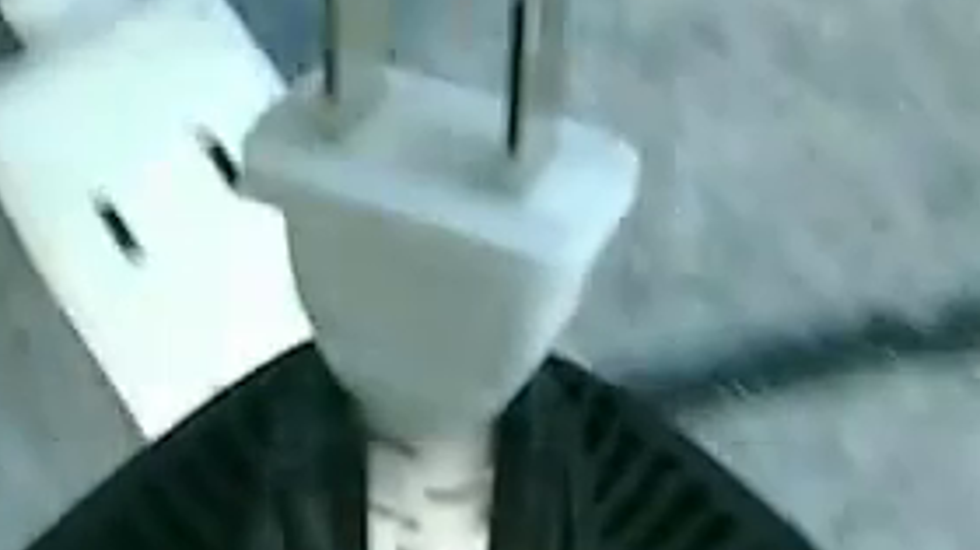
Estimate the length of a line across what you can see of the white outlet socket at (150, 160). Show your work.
Real size: about 3.0 cm
Endpoints: (21, 243), (281, 77)
Size in pixels = sqrt((281 - 21)^2 + (243 - 77)^2) = 308 px
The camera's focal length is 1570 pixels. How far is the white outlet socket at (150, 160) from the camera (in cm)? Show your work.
Depth = focal length * real size / size in pixels = 1570 * 3.0 / 308 = 15.3 cm
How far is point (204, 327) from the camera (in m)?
0.16
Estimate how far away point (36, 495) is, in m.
0.17
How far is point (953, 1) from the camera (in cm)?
18.9
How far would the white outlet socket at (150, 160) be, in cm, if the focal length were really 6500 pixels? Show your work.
Depth = focal length * real size / size in pixels = 6500 * 3.0 / 308 = 63.3 cm
